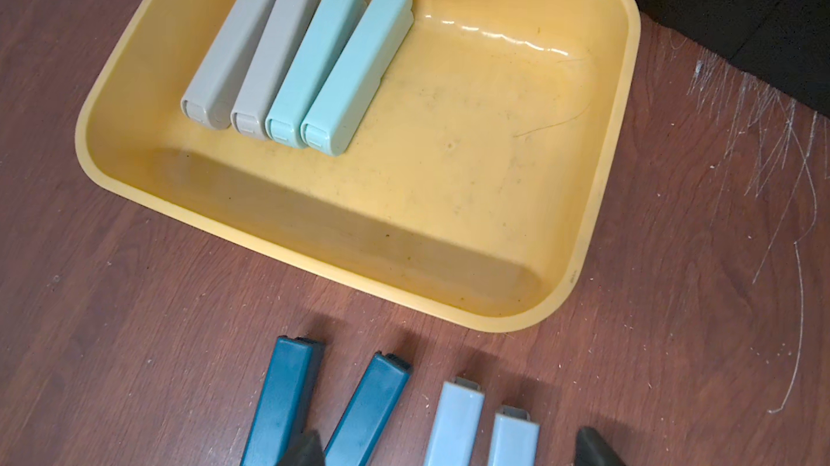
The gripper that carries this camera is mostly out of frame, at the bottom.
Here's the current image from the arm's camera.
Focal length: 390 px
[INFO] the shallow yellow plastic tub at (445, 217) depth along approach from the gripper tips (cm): 21.6
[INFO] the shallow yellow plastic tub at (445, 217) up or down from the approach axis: down
